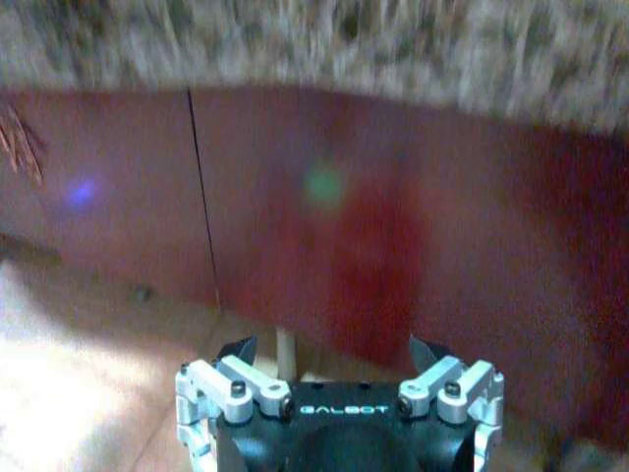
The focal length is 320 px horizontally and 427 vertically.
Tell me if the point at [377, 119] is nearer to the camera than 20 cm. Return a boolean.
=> false
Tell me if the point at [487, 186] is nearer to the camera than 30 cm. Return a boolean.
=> false
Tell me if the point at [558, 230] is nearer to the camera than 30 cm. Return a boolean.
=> false
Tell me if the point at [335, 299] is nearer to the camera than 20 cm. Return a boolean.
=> false
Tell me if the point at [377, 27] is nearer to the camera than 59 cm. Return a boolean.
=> true
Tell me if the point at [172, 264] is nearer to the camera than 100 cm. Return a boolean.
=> true
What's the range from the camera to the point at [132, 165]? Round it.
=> 57 cm
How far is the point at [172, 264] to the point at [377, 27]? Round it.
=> 52 cm
